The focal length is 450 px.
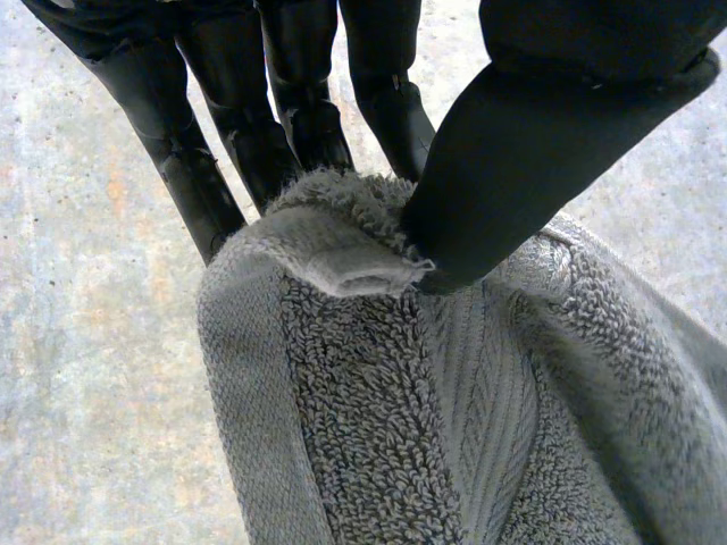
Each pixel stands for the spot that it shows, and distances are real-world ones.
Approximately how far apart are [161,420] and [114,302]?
0.179 m

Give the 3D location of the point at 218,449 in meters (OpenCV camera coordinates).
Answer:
(-0.205, 0.243, 0.624)

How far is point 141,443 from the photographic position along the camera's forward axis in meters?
0.608

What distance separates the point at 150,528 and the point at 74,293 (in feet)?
1.110

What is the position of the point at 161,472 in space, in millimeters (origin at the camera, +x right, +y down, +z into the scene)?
(-278, 270, 607)

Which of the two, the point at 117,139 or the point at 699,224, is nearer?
the point at 117,139

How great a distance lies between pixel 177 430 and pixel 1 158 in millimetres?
460

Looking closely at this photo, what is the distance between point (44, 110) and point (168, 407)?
467 mm

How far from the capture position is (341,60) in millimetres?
691

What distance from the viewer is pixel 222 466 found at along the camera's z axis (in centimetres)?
62.2

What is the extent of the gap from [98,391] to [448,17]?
81.3cm

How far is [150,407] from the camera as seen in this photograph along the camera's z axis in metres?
0.616

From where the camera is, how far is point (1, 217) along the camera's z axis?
61.6 cm

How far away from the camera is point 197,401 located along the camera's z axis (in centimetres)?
62.8

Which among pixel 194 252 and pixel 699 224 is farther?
pixel 699 224

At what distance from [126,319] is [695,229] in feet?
3.213

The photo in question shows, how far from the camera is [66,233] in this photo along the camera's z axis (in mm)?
628

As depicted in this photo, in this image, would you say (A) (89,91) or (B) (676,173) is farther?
(B) (676,173)

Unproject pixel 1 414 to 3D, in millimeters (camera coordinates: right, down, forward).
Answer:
(-480, 184, 585)

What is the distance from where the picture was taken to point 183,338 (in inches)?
25.03

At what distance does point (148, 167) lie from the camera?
659 millimetres
